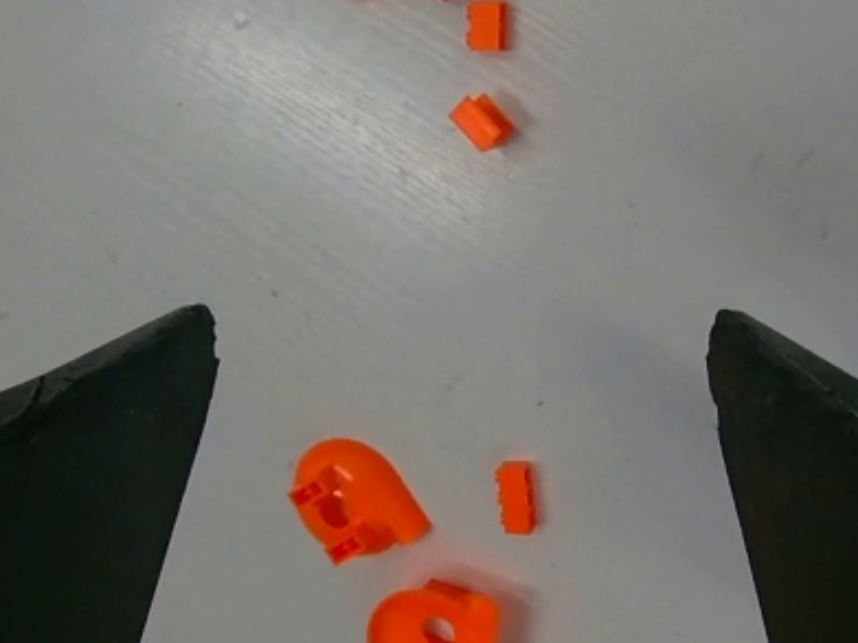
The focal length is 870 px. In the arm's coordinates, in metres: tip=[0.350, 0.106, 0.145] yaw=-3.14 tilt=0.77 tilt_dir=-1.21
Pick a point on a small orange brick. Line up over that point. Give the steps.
Small orange brick: pixel (479, 117)
Where the gripper would land: (611, 213)
Offset right in the image ≈ -0.038 m
Offset up in the image ≈ 0.030 m
Image right, in the arm's axes = (cos(yaw), sin(yaw)) = (cos(-3.14), sin(-3.14)) = (-1.000, -0.002)
Image up, in the arm's axes = (-sin(yaw), cos(yaw)) = (0.002, -1.000)
Move = offset right × image right + offset up × image up = -0.038 × (-1.000, -0.002) + 0.030 × (0.002, -1.000) = (0.038, -0.030) m
Target = tip + move = (0.350, 0.106) + (0.038, -0.030) = (0.388, 0.076) m
Distance to move = √(0.038² + (-0.030)²) = 0.048 m
Already lined up (within 0.02 m)? 0.048 ≥ 0.02, so no
